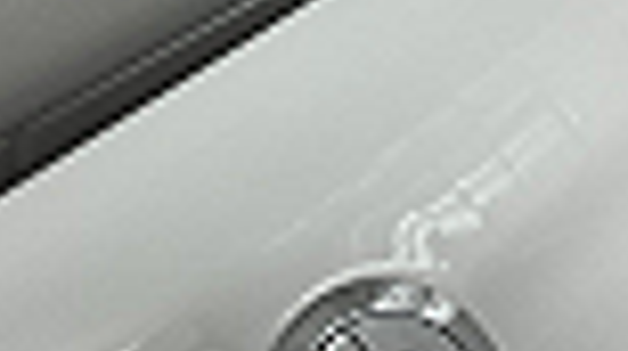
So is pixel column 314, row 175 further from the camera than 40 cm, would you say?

Nope.

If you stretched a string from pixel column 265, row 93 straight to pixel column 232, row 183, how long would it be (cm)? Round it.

3 cm.

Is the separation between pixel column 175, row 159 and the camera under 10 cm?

Nope.

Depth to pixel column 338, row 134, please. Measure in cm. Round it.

20 cm.

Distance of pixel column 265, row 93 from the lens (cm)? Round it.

20 cm.

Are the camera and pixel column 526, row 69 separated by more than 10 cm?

Yep.

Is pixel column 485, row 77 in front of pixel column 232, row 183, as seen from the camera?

Nope.

